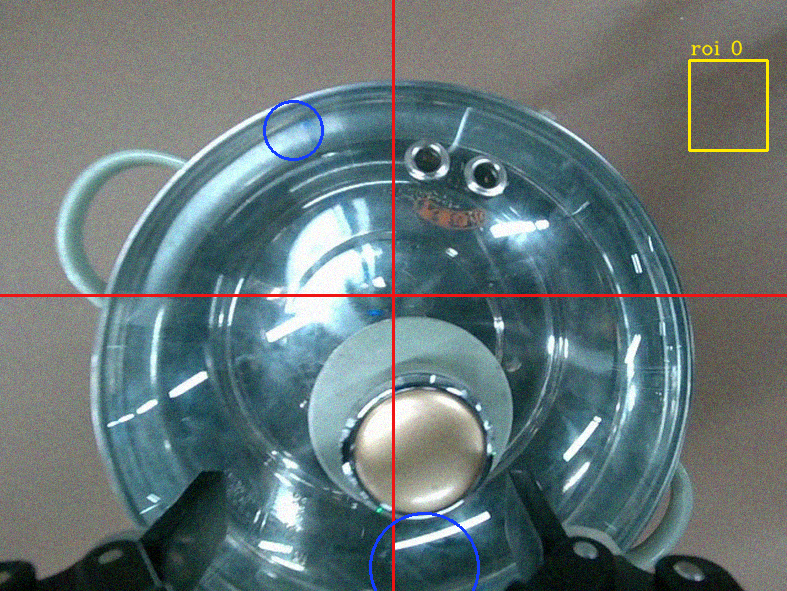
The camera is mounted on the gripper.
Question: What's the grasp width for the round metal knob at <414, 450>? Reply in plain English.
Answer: My estimate is 3.8 cm.

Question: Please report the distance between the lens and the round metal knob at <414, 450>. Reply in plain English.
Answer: That's 13.5 cm.

